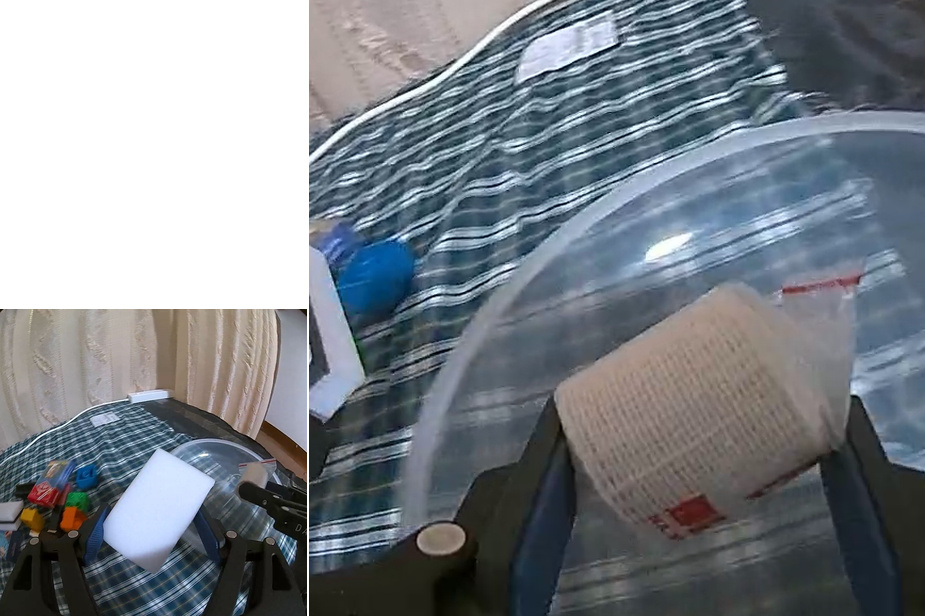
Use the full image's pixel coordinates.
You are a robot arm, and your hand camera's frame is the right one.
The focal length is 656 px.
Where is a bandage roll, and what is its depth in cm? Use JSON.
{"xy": [702, 404], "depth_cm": 10.0}
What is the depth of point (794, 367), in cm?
9.9
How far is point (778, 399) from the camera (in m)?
0.098
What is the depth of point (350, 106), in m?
0.559
